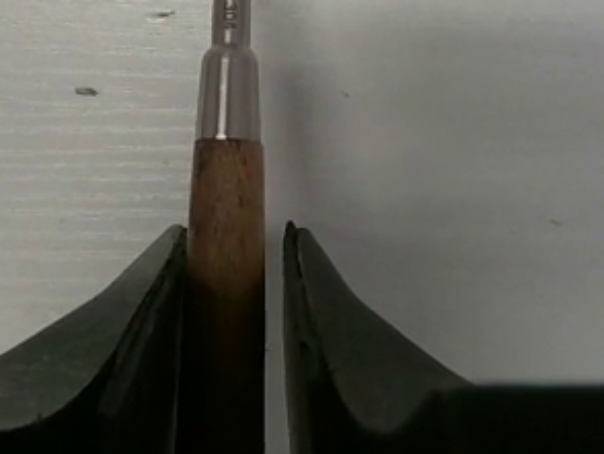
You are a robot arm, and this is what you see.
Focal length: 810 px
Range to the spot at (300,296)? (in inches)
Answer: 4.4 in
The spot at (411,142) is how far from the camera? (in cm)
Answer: 15.6 cm
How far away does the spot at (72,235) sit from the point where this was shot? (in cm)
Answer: 16.4 cm
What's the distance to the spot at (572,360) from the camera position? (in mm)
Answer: 168 mm
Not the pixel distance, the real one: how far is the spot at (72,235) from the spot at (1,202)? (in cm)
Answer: 1.6 cm
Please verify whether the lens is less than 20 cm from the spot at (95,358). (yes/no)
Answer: yes
